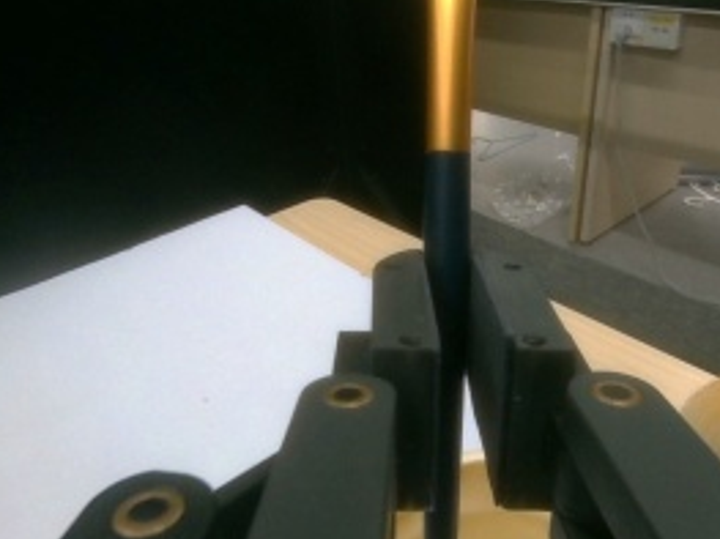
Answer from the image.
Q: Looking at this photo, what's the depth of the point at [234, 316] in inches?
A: 17.8
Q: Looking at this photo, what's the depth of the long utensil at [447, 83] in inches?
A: 3.4
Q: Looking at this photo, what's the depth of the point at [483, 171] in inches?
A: 84.2
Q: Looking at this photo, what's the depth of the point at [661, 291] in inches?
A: 58.9
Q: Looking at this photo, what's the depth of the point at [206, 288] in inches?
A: 19.2
